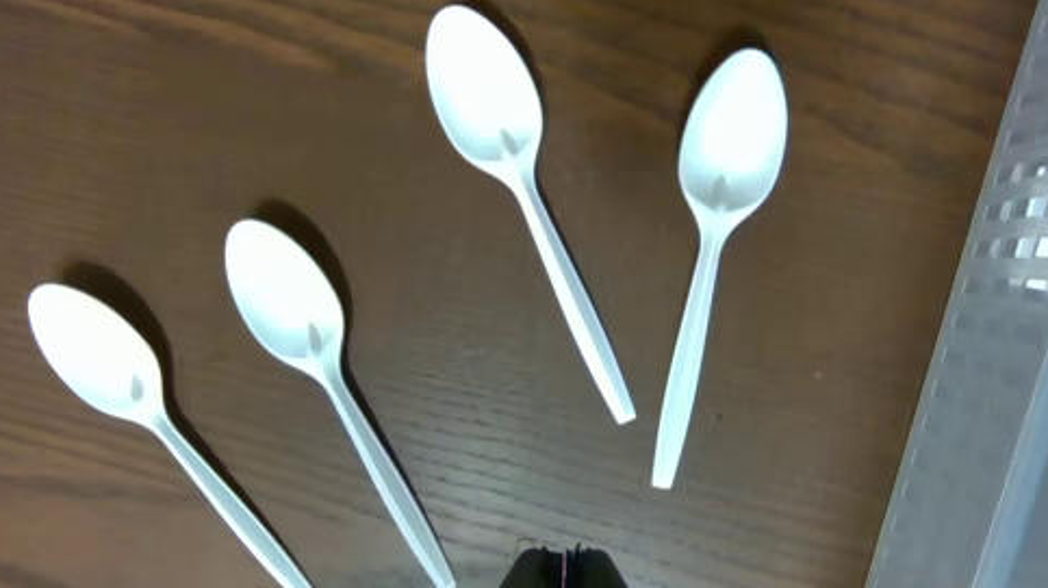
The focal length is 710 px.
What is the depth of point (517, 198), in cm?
27.3
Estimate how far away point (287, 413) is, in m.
0.288
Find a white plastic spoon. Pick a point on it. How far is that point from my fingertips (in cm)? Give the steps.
Where the fingertips would meet: pixel (547, 587), depth ≈ 9.5 cm
White plastic spoon: pixel (738, 116), depth ≈ 25.3 cm
Forward = object depth - fingertip depth = 25.3 - 9.5 = 15.8 cm
Right of the fingertips ≈ 6.7 cm
Down from the fingertips ≈ -11.4 cm
Straight-line distance = sqrt(forward^2 + right^2 + down^2) = sqrt(15.8^2 + 6.7^2 + (-11.4)^2) = 20.6 cm
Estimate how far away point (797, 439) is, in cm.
28.0
